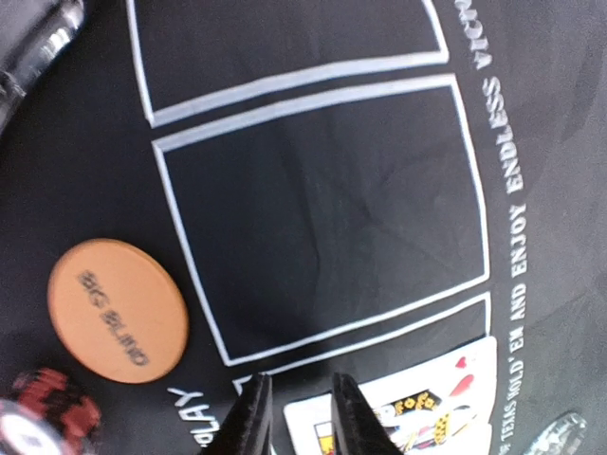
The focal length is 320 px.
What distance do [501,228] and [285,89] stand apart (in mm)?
86

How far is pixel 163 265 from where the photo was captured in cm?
8.9

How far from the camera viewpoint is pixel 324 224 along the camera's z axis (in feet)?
0.304

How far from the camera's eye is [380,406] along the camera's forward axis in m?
0.104

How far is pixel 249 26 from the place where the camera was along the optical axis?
8.1 cm

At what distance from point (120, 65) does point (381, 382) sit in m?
0.134

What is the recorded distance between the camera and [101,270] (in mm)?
85

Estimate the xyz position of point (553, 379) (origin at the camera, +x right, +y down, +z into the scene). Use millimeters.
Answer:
(133, 82, 120)

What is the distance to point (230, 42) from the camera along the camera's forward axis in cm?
8.1

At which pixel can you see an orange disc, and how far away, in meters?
[116, 309], 0.087 meters

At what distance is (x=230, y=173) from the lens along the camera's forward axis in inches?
3.44

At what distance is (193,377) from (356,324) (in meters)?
0.057

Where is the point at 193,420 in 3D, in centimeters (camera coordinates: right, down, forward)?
(-3.9, 7.2, 9.8)

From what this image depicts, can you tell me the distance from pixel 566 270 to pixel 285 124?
133 millimetres

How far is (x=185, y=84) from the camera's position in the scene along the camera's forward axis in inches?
3.21
